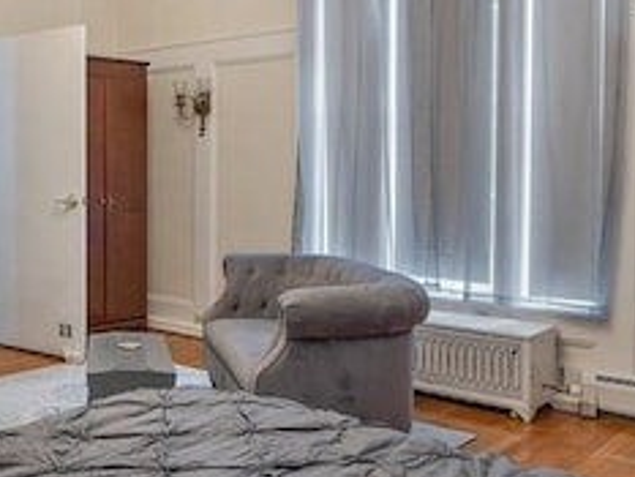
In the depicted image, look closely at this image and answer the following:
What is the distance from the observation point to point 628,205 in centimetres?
450

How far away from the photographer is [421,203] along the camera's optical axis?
4962 mm

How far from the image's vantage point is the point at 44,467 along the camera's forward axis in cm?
162

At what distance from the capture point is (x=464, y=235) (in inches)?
192

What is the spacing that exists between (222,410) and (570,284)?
299cm

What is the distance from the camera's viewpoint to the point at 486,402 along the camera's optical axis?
4.62m

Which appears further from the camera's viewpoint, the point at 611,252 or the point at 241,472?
the point at 611,252

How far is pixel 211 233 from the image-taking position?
5.92m

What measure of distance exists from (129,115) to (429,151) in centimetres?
236

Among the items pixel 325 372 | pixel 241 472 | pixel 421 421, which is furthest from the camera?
pixel 421 421

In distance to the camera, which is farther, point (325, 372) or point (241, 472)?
point (325, 372)

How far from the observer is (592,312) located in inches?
181

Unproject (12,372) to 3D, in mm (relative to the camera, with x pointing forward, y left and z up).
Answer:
(4763, 1907, -843)

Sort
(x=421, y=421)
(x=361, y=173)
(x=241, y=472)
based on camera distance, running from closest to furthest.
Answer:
(x=241, y=472), (x=421, y=421), (x=361, y=173)

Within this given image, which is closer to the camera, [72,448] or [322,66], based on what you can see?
[72,448]

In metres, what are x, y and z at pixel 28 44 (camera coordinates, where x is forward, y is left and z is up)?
(5.18, 1.99, 1.34)

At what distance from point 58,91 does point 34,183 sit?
68cm

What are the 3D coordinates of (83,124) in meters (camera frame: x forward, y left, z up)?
(5.04, 1.54, 0.75)

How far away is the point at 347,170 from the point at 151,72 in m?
1.95

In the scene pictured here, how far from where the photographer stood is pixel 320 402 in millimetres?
3457

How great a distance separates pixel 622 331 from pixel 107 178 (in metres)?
3.42

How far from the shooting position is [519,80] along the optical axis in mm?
4653

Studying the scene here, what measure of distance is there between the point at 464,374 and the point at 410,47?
1.88 meters
